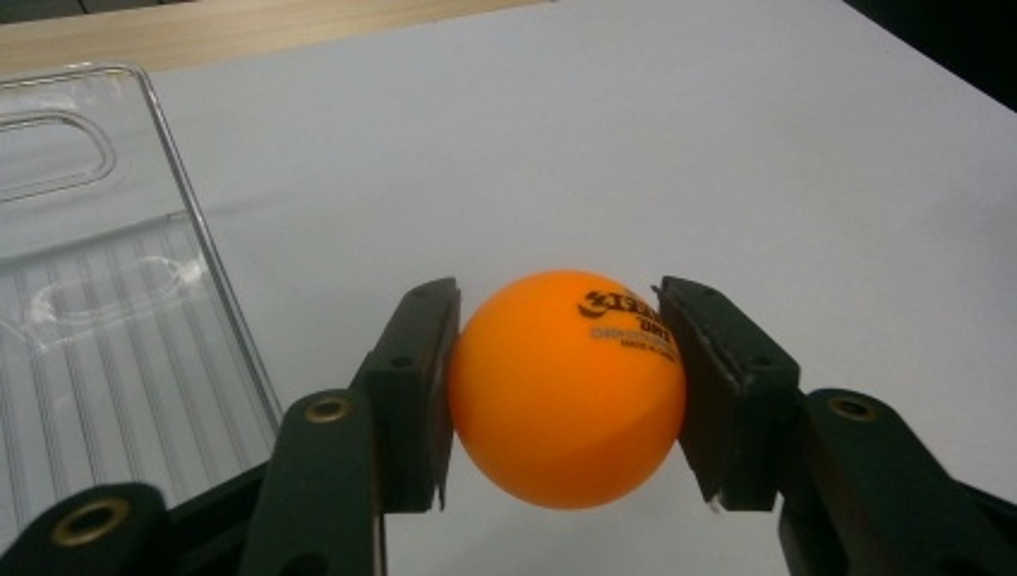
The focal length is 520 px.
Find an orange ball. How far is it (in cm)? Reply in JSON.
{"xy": [567, 375], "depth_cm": 6.8}
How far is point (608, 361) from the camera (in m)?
0.068
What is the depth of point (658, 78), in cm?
36.7
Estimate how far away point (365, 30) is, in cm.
36.5
